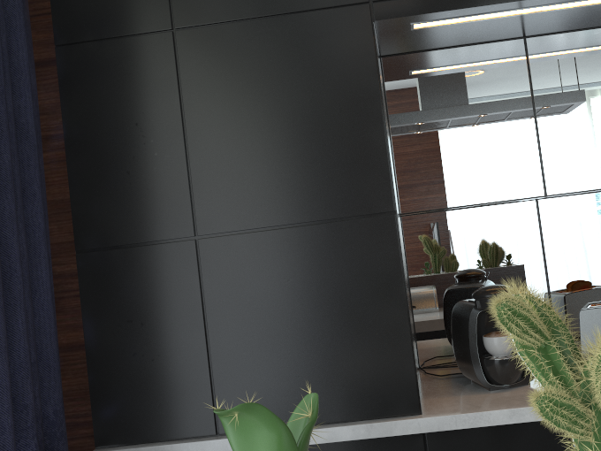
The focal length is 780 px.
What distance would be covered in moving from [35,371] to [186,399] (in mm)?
409

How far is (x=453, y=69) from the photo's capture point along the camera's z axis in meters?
2.61

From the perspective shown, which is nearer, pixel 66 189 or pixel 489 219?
pixel 66 189

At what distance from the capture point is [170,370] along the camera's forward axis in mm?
2258

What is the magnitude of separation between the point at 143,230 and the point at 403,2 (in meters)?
0.98

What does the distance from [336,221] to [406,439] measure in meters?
0.63

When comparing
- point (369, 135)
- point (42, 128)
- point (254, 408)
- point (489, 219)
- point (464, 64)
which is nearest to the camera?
point (254, 408)

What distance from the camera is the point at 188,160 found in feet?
7.41

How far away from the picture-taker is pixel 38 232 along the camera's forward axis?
2.19 meters

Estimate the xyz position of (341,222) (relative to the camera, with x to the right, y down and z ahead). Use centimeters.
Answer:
(12, -1, 219)

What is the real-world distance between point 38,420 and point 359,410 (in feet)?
2.77

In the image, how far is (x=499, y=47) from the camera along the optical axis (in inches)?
102

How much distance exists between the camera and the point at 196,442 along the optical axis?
2217 millimetres

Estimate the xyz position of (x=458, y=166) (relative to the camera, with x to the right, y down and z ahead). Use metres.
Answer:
(0.54, -0.20, 2.61)

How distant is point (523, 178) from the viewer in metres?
2.58

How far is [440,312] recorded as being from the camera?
282 centimetres

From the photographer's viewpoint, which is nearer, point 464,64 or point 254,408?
point 254,408

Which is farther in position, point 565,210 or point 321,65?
point 565,210

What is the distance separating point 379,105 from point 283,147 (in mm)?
297

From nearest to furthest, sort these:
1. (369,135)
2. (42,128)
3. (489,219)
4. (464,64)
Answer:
(369,135) < (42,128) < (464,64) < (489,219)

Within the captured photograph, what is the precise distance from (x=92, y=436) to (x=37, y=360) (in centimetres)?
29

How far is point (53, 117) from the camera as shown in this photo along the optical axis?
2314mm

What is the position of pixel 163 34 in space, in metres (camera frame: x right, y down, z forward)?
(-0.40, -0.55, 2.26)
